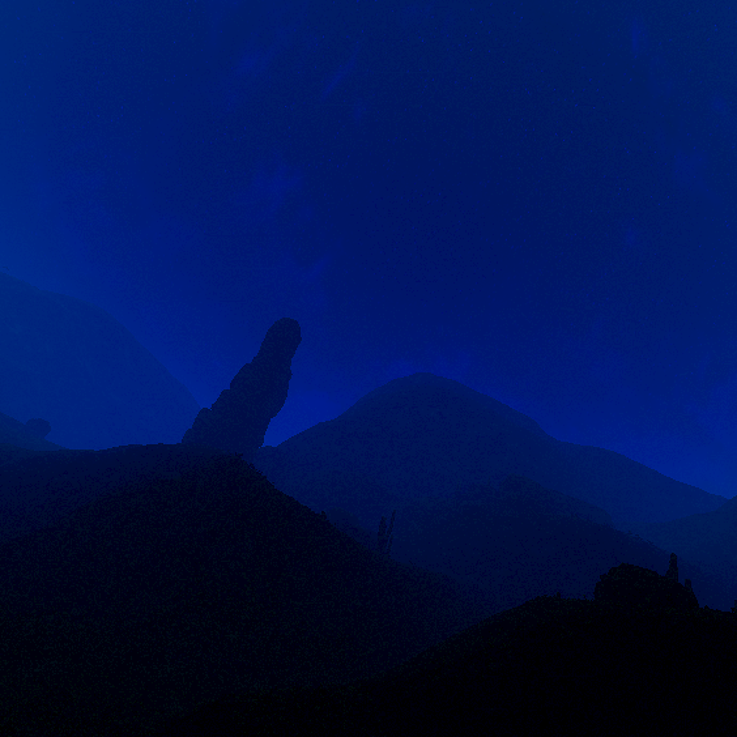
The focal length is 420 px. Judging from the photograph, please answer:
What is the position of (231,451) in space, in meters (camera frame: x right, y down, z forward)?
(-20.78, 12.79, 64.51)

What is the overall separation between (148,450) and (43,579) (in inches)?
958

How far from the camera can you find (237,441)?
215 feet

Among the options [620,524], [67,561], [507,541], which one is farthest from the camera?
[620,524]

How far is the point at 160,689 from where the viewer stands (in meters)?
17.7

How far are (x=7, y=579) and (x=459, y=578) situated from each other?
3766 cm

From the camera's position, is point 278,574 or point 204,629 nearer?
point 204,629

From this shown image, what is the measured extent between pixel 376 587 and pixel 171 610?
14.7m

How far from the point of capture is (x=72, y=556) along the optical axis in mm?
26617

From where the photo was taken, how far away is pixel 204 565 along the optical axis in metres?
26.0

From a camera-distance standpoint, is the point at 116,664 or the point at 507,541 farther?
the point at 507,541

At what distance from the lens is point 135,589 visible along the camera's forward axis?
24.5 m

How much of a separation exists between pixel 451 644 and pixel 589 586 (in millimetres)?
32262

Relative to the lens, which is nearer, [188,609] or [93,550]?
[188,609]

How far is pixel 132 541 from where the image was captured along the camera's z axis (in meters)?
27.6

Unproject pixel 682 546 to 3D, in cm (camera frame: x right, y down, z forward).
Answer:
(4503, 2564, 5804)

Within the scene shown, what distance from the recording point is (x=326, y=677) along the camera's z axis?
2243cm

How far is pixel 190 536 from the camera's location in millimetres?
28046

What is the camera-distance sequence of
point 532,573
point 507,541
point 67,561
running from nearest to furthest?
point 67,561 → point 532,573 → point 507,541

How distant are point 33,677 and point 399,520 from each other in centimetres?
5134

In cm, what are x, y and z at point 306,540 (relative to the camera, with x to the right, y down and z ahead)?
(-454, 1271, 3084)

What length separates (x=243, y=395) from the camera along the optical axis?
220 ft

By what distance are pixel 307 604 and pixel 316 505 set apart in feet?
144
